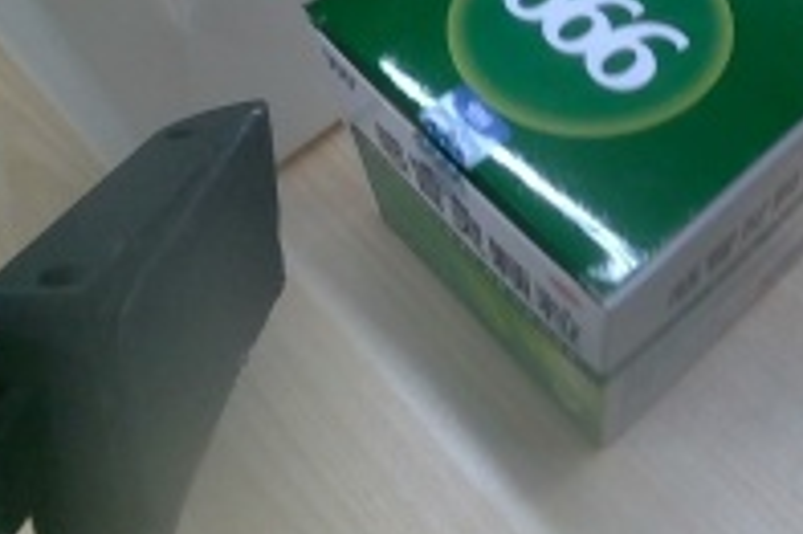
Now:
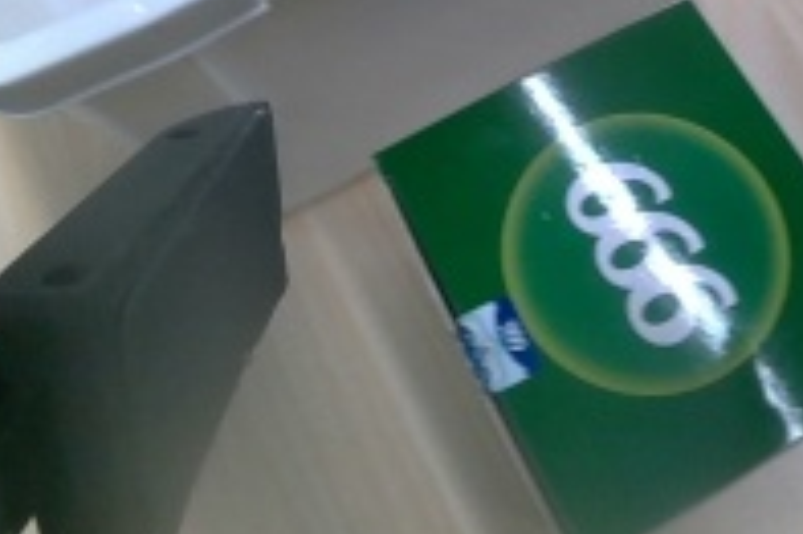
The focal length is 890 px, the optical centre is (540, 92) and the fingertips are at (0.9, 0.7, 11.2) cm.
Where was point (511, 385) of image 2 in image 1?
[483, 158]
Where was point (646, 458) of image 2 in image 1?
[639, 184]
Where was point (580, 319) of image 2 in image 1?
[541, 88]
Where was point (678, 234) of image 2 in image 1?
[618, 4]
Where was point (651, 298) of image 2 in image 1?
[607, 54]
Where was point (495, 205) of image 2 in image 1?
[436, 15]
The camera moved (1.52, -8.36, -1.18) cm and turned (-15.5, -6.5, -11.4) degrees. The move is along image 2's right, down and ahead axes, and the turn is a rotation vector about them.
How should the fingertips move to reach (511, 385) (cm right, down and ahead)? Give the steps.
In image 1: (483, 158)
Lens distortion: small
With the camera's turn undone = (483, 158) rotated by (15.5, 6.5, 11.4) degrees = (596, -86)
Parallax in y = -86 - 385 = -471 px
Pixels from centre = -86 - 92 = -178 px
Depth = (focal length * move down - pixels from centre * move ahead) / parallax = (890 * (-8.36) - (-178) * (-1.18)) / (-471) = (-7440.4 - 210.04) / (-471) = -7650.44 / (-471) = 16.2 cm
Right of the camera = (x - centre x) * depth / focal length = (511 - 540) * 16.2 / 890 = -0.5 cm
Down from the camera = (y - centre y) * depth / focal length = (385 - 92) * 16.2 / 890 = 5.3 cm
Offset = (right, down, depth) - fingertips = (-0.5, 5.3, 16.2) - (0.9, 0.7, 11.2) = (-1.4, 4.6, 5.0) cm
Would the fingertips close on that exact spot? no
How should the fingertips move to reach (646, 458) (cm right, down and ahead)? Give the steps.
In image 1: (639, 184)
Lens distortion: small
With the camera's turn undone = (639, 184) rotated by (15.5, 6.5, 11.4) degrees = (747, -29)
Parallax in y = -29 - 458 = -487 px
Pixels from centre = -29 - 92 = -121 px
Depth = (focal length * move down - pixels from centre * move ahead) / parallax = (890 * (-8.36) - (-121) * (-1.18)) / (-487) = (-7440.4 - 142.78) / (-487) = -7583.18 / (-487) = 15.6 cm
Right of the camera = (x - centre x) * depth / focal length = (646 - 540) * 15.6 / 890 = 1.9 cm
Down from the camera = (y - centre y) * depth / focal length = (458 - 92) * 15.6 / 890 = 6.4 cm
Offset = (right, down, depth) - fingertips = (1.9, 6.4, 15.6) - (0.9, 0.7, 11.2) = (1.0, 5.7, 4.4) cm
Would the fingertips close on that exact spot? no
